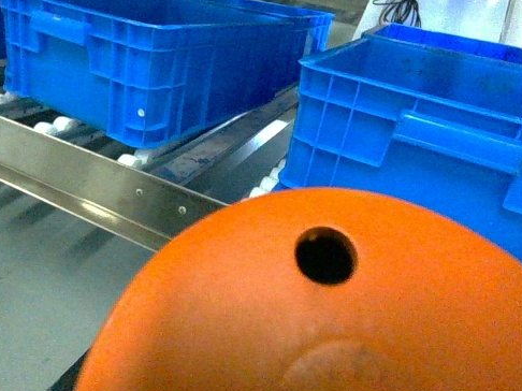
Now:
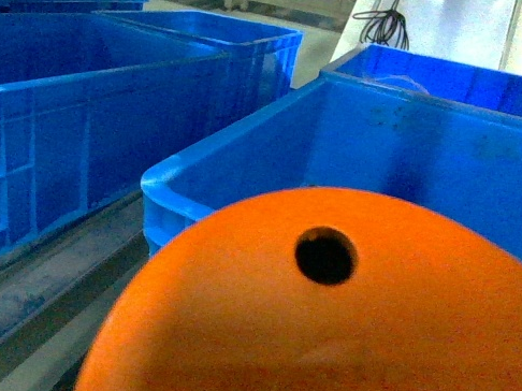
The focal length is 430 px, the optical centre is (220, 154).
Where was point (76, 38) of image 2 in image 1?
[160, 14]
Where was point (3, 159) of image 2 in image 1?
[173, 76]
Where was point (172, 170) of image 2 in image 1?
[310, 61]
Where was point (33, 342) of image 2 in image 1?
[203, 186]
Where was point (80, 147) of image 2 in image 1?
[206, 77]
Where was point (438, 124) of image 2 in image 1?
[453, 69]
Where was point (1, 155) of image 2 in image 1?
[171, 73]
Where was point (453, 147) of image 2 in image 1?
[464, 86]
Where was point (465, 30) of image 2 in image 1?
[469, 13]
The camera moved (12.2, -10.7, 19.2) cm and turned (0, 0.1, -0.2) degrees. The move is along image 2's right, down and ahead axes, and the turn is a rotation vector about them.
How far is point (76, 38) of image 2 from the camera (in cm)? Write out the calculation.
Same point in image 1: (160, 14)
Lens distortion: small
Corrected for the turn = (160, 14) rotated by (0, -0.1, 0.2) degrees = (160, 14)
Disparity in x = 160 − 76 = 84 px
Pixels from centre = 160 − 220 = -60 px
Depth = (focal length × move right − pixels from centre × move ahead) / disparity = (430 × 12.2 − (-60) × 19.2) / 84 = (5246 − (-1152)) / 84 = 6398 / 84 = 76.2 cm
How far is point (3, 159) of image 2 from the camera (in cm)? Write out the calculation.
Same point in image 1: (173, 76)
Lens distortion: small
Corrected for the turn = (173, 76) rotated by (0, -0.1, 0.2) degrees = (173, 76)
Disparity in x = 173 − 3 = 170 px
Pixels from centre = 173 − 220 = -47 px
Depth = (focal length × move right − pixels from centre × move ahead) / disparity = (430 × 12.2 − (-47) × 19.2) / 170 = (5246 − (-902.4)) / 170 = 6148.4 / 170 = 36.2 cm
